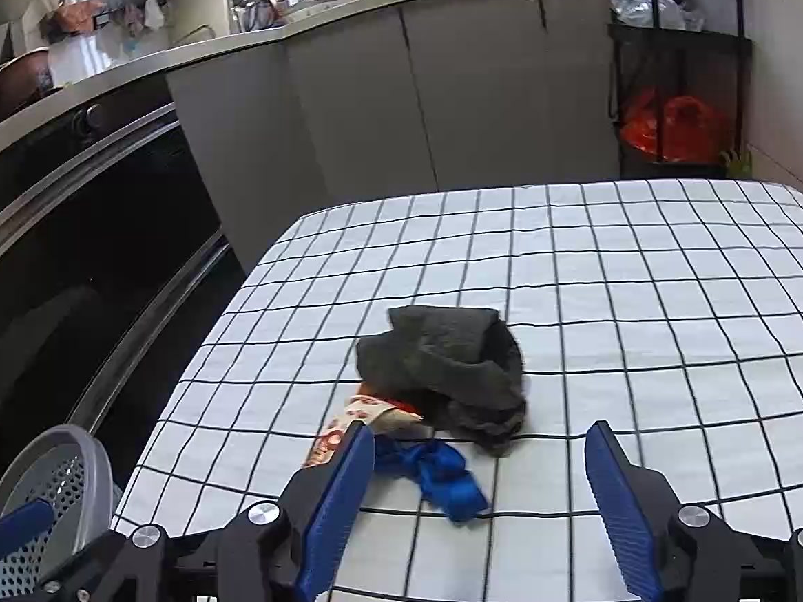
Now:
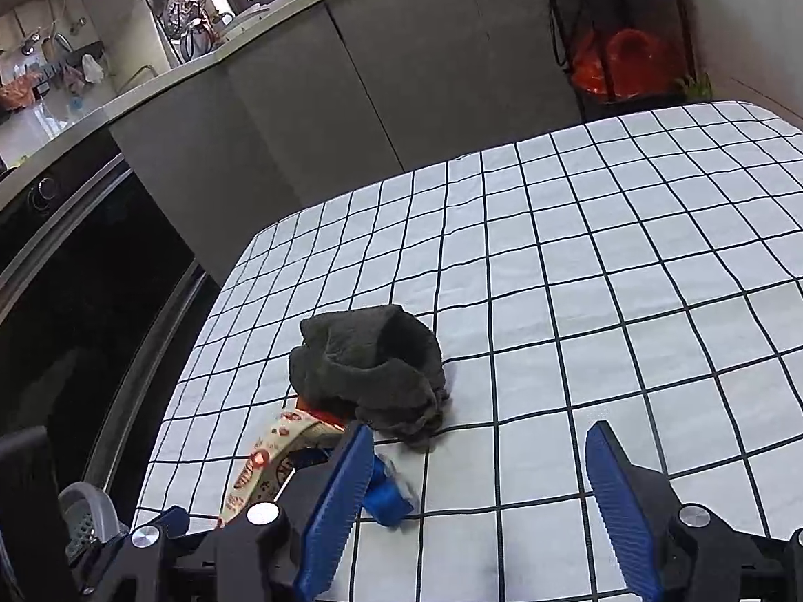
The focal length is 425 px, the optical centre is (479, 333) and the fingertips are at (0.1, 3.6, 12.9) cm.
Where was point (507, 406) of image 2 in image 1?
[579, 423]
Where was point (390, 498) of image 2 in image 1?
[468, 494]
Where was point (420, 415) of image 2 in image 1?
[508, 418]
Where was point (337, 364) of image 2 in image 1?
[436, 356]
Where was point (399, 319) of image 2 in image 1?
[496, 324]
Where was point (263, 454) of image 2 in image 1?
[338, 435]
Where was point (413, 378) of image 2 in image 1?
[504, 382]
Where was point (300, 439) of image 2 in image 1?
[376, 424]
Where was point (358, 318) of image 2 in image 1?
[457, 315]
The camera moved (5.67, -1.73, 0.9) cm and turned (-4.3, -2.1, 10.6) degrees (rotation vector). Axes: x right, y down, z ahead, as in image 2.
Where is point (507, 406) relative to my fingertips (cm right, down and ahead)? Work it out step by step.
In image 1: (579, 423)
Lens distortion: small
With the camera's turn undone = (579, 423) rotated by (4.3, 2.1, -10.6) degrees = (606, 370)
Disparity in x = 606 - 507 = 99 px
Pixels from centre = 606 - 479 = 127 px
Depth = (focal length · move right - pixels from centre · move ahead) / disparity = (425 · 5.67 - 127 · 0.9) / 99 = (2409.75 - 114.3) / 99 = 2295.45 / 99 = 23.2 cm
Right of the camera = (x - centre x) · depth / focal length = (507 - 479) · 23.2 / 425 = 1.5 cm
Down from the camera = (y - centre y) · depth / focal length = (406 - 333) · 23.2 / 425 = 4.0 cm
Offset = (right, down, depth) - fingertips = (1.5, 4.0, 23.2) - (0.1, 3.6, 12.9) = (1.4, 0.4, 10.3) cm
Between the fingers? no
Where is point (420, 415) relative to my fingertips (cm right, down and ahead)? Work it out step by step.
In image 1: (508, 418)
Lens distortion: small
With the camera's turn undone = (508, 418) rotated by (4.3, 2.1, -10.6) degrees = (535, 378)
Disparity in x = 535 - 420 = 115 px
Pixels from centre = 535 - 479 = 56 px
Depth = (focal length · move right - pixels from centre · move ahead) / disparity = (425 · 5.67 - 56 · 0.9) / 115 = (2409.75 - 50.4) / 115 = 2359.35 / 115 = 20.5 cm
Right of the camera = (x - centre x) · depth / focal length = (420 - 479) · 20.5 / 425 = -2.8 cm
Down from the camera = (y - centre y) · depth / focal length = (415 - 333) · 20.5 / 425 = 4.0 cm
Offset = (right, down, depth) - fingertips = (-2.8, 4.0, 20.5) - (0.1, 3.6, 12.9) = (-2.9, 0.4, 7.6) cm
Between the fingers? no
